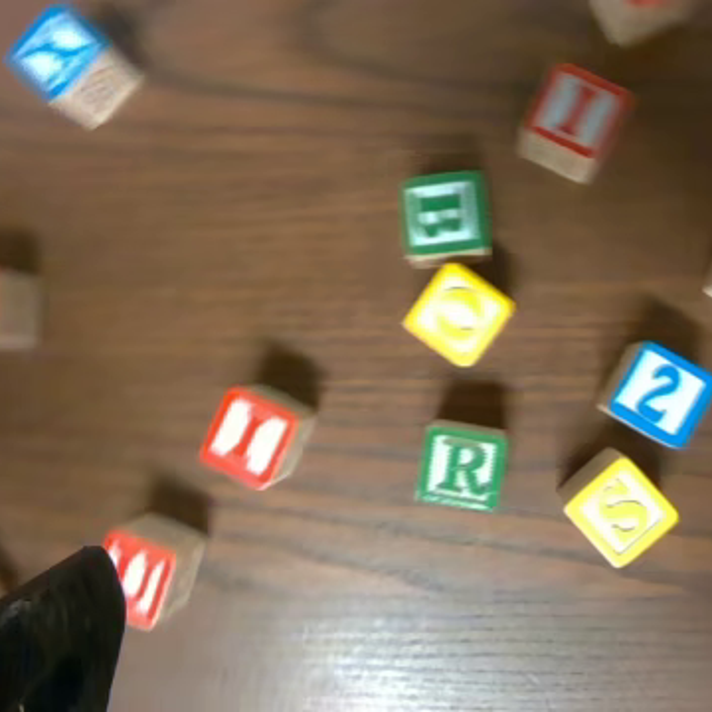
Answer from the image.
**Question:** Under 7 cm from my fingertips to the yellow-faced cube near <620, 511>? (yes/no)
**Answer:** no

**Question:** How far in front of the tool tip does the blue-edged cube near <659, 392> sit along the approach axis, ignoring sideways offset? A rough figure will do. Tell me briefly.
**Answer:** 13 cm or so.

**Question:** does the gripper's pointing line pass within 4 cm of the green-edged cube near <465, 447>
(yes/no)
**Answer:** no

**Question:** How far away is the block near <461, 309> from the hand's fingertips? A rough figure will do. Tell me briefly.
**Answer:** I'd put it at 15 cm.

**Question:** Is it a move to the right to line the TCP up with the blue-edged cube near <659, 392>? (yes/no)
**Answer:** yes

